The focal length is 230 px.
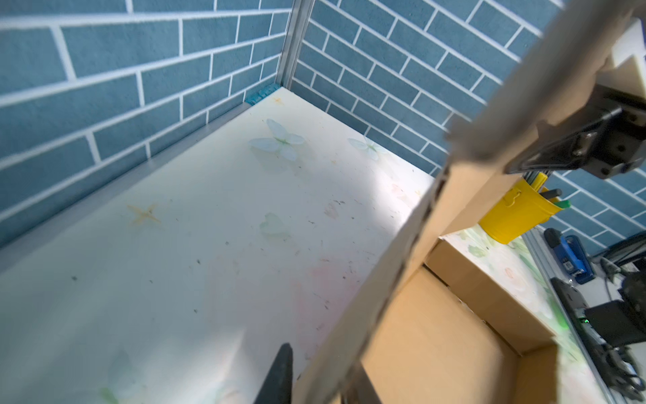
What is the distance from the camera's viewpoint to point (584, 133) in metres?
0.227

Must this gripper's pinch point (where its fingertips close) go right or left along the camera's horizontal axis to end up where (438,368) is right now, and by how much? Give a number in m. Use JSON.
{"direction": "right", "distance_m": 0.146}

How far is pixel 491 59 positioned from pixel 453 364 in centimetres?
56.1

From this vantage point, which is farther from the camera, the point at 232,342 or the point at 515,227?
the point at 515,227

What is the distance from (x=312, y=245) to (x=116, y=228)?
0.207 m

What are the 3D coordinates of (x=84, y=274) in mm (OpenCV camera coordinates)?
(-191, 41, 188)

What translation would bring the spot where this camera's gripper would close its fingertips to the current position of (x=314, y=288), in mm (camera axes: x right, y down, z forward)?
(1, 23, 168)

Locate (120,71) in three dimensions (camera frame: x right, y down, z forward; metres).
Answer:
(-0.185, -0.134, 0.217)

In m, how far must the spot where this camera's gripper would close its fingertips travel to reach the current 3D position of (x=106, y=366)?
0.169

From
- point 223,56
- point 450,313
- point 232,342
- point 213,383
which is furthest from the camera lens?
point 223,56

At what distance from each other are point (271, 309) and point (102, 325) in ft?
0.437

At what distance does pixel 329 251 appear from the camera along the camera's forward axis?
0.304 m

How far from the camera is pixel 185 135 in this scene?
355mm

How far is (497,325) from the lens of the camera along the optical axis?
325mm

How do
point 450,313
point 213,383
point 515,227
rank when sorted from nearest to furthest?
point 213,383 < point 450,313 < point 515,227

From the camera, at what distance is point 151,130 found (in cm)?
28.7

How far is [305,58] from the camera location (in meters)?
0.581

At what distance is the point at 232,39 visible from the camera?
34.8 cm

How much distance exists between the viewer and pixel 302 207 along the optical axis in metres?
0.334

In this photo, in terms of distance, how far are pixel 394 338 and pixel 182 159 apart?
0.339 meters

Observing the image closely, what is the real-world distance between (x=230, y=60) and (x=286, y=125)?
13.4cm

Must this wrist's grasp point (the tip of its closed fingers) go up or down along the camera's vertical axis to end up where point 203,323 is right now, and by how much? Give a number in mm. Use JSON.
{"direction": "down", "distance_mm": 34}

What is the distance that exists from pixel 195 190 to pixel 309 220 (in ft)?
0.493

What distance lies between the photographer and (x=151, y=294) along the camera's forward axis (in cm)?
19.8

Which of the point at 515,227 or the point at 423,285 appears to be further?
the point at 515,227

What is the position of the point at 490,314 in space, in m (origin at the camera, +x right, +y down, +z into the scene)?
(0.255, 0.127, 0.327)

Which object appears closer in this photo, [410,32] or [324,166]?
[324,166]
